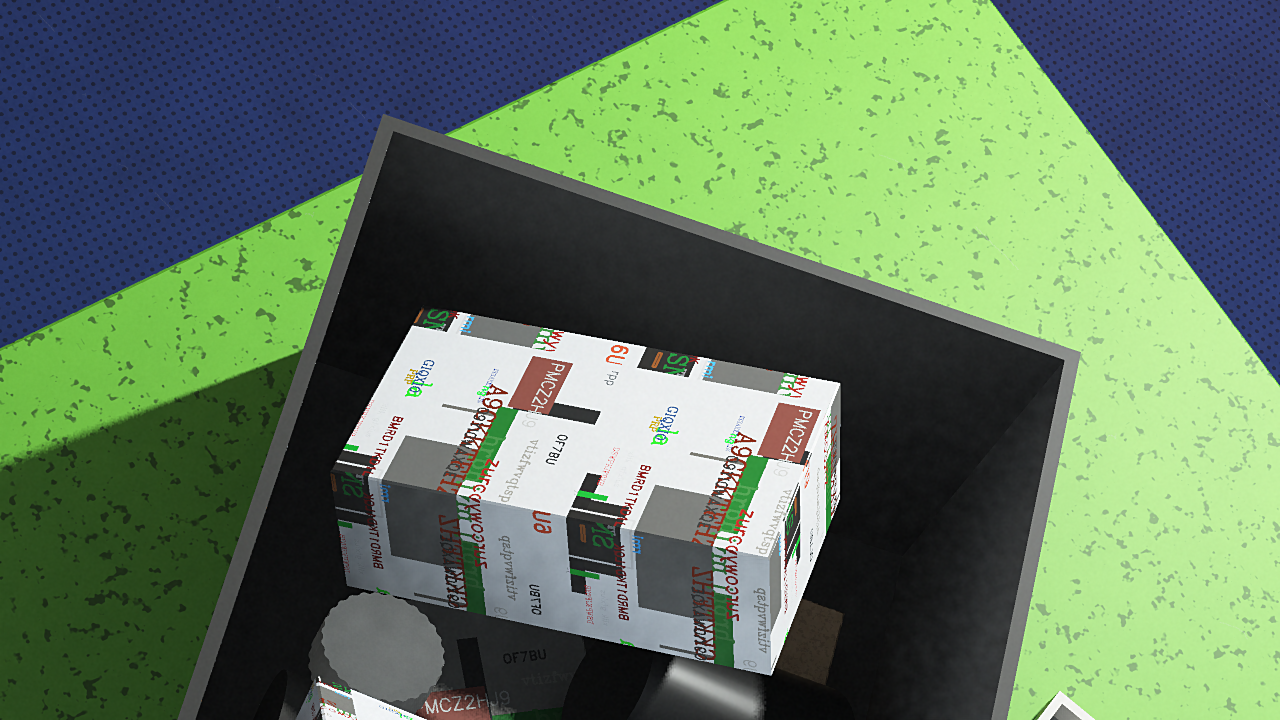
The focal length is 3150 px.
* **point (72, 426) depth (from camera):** 1.41 m
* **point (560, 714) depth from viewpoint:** 1.37 m
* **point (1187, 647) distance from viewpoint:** 1.49 m
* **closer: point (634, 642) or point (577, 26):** point (634, 642)
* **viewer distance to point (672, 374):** 1.25 m
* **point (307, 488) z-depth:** 1.42 m
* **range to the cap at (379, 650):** 1.24 m
